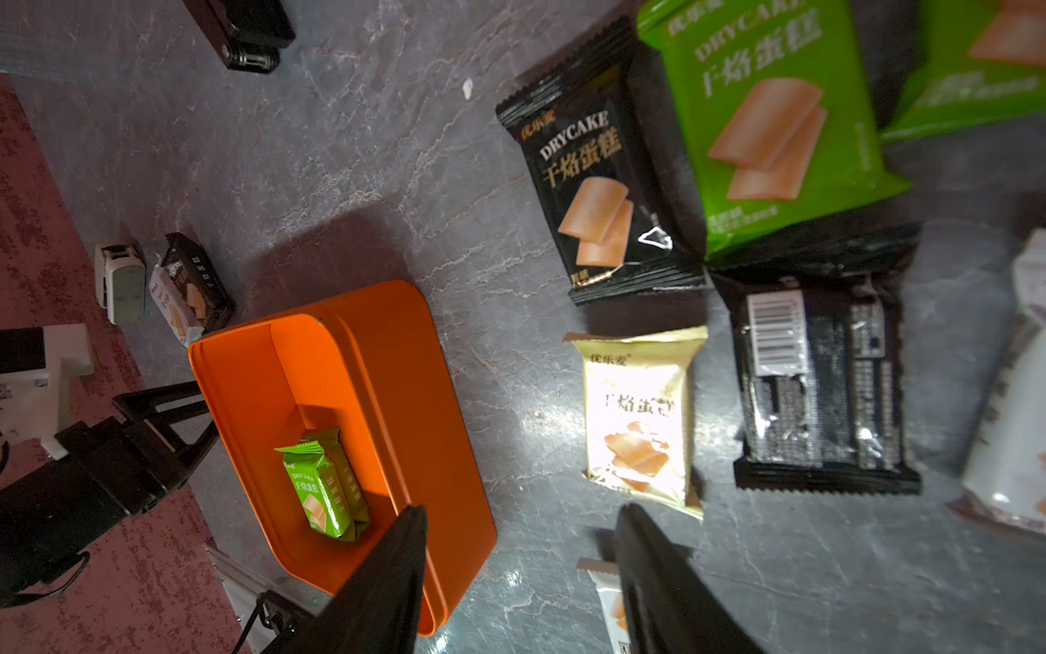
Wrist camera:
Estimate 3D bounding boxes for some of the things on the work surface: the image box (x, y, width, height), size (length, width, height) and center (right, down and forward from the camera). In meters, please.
1. black snack package: [712, 225, 209, 269]; [0.082, 0.050, 0.016]; [0.099, 0.015, 0.128] m
2. black snack package: [496, 17, 210, 288]; [0.088, 0.051, 0.017]; [0.031, -0.050, 0.141] m

